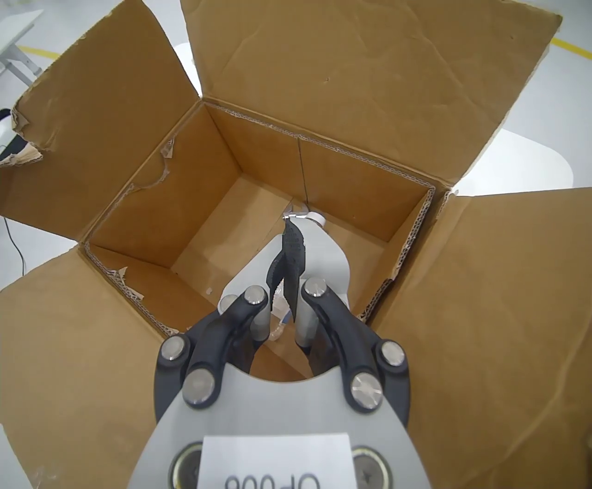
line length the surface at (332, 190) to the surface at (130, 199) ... 9.8 inches
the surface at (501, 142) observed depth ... 13.8 inches
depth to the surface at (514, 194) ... 5.2 inches
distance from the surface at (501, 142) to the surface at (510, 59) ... 13.5 inches
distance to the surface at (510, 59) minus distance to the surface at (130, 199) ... -6.1 inches
